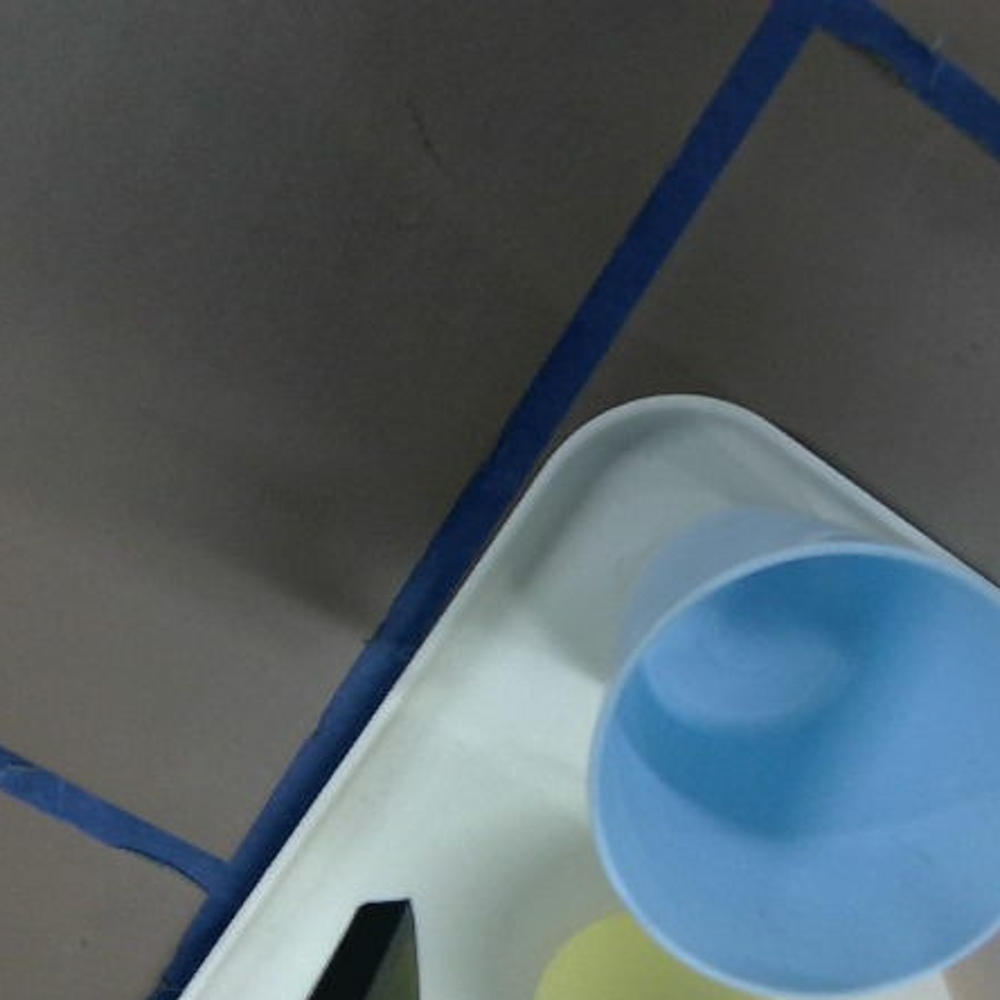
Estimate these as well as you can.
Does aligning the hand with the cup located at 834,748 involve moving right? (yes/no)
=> yes
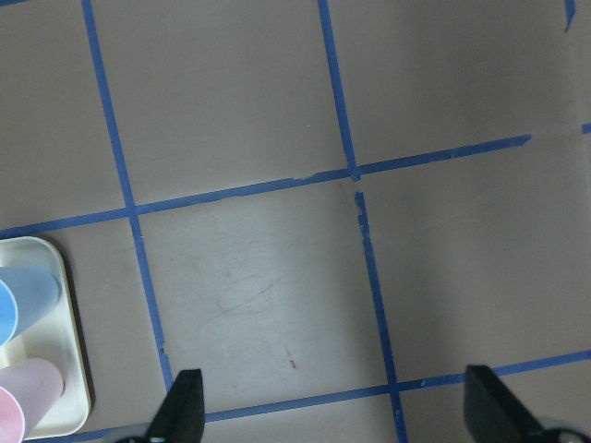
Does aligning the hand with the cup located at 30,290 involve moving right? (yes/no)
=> no
